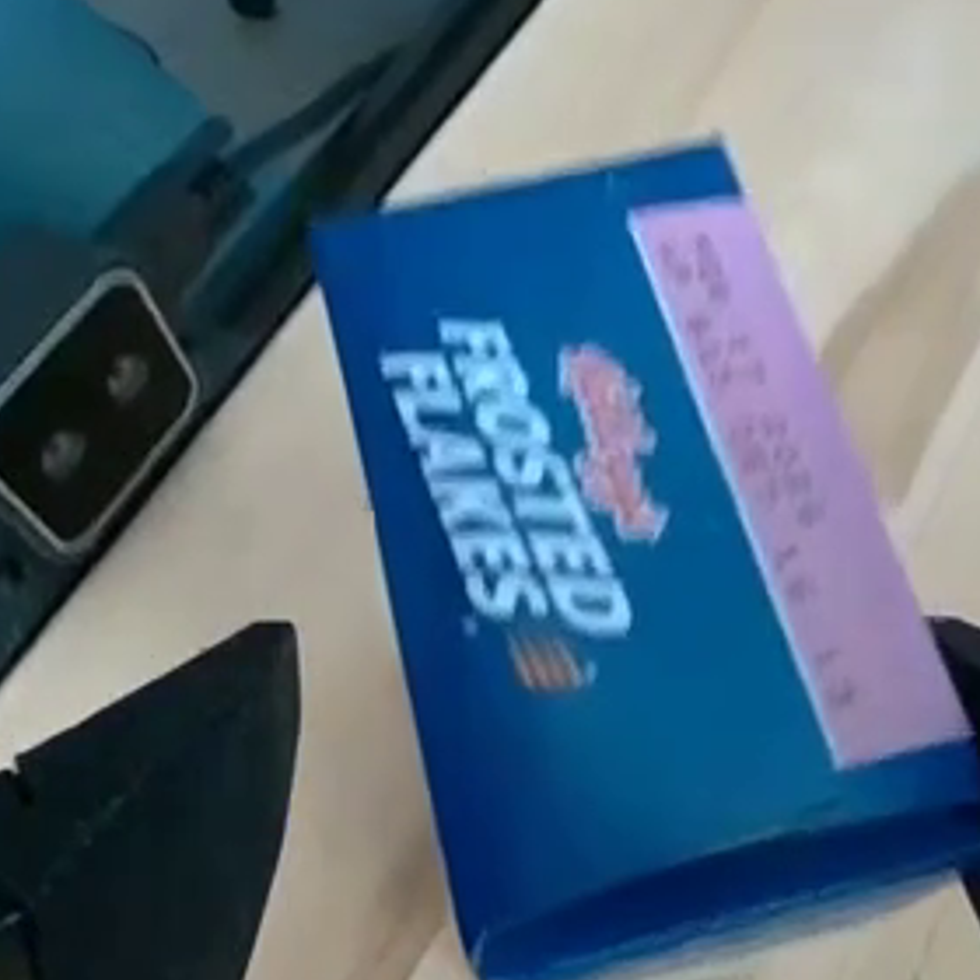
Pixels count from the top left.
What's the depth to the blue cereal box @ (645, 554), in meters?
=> Around 0.09 meters.
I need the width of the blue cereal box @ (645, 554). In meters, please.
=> Just about 0.04 meters.
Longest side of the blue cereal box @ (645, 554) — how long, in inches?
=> Roughly 3 inches.
